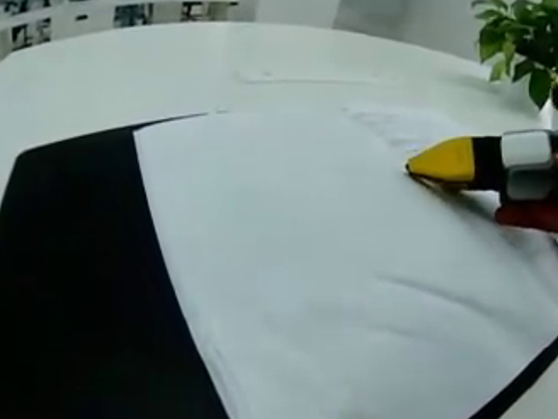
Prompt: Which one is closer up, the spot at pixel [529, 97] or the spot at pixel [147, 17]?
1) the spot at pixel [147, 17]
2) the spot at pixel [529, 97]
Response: 2

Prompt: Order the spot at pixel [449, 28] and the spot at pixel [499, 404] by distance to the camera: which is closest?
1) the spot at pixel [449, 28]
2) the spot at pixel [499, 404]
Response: 2

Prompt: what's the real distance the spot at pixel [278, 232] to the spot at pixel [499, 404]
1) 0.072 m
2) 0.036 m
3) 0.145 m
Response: 3

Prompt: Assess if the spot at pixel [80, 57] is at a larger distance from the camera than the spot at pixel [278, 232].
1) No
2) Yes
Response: 2

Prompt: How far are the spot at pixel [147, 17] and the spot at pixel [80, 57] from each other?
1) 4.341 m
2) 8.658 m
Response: 1

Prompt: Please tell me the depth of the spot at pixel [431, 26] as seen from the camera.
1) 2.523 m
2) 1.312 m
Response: 1

